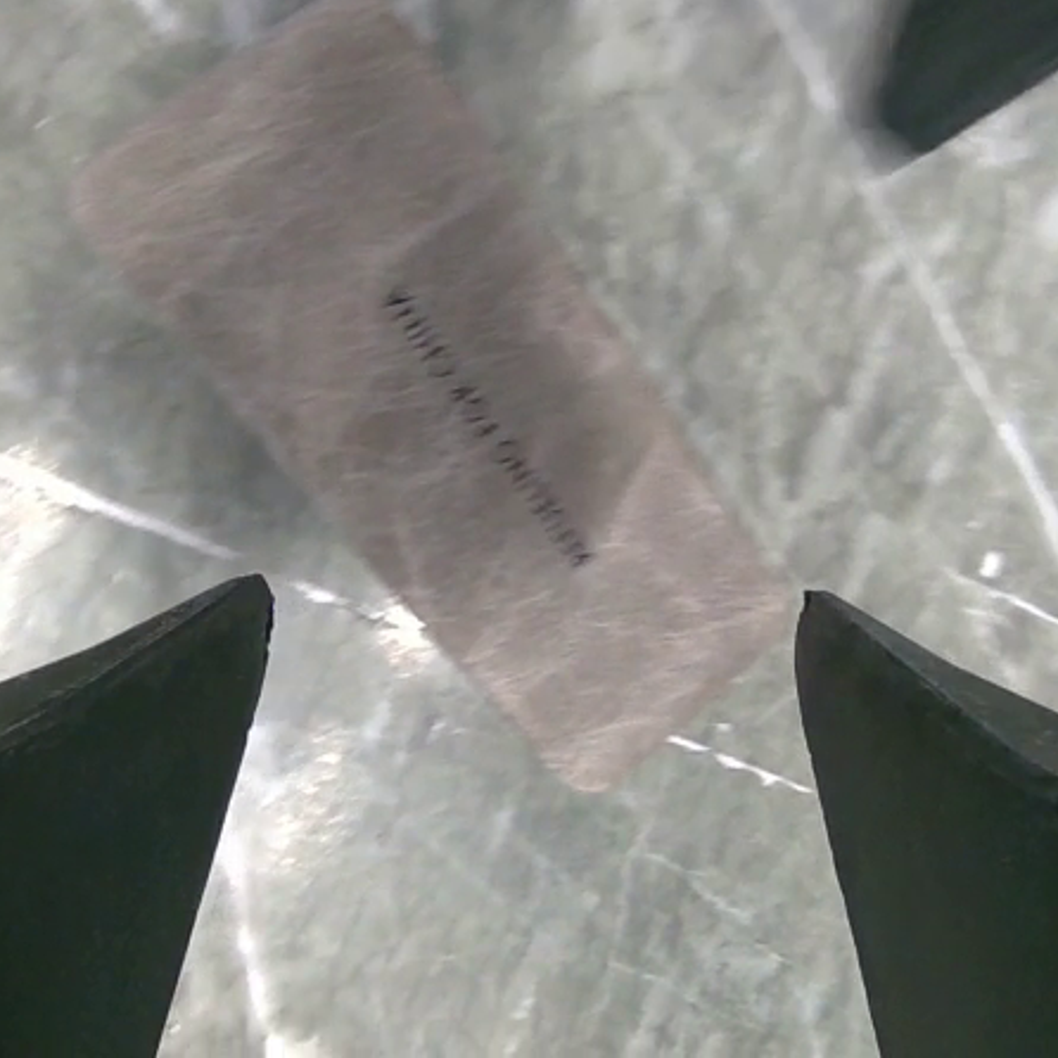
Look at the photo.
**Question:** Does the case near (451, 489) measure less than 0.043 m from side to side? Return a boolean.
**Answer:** false

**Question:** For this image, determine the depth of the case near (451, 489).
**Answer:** 17.9 cm

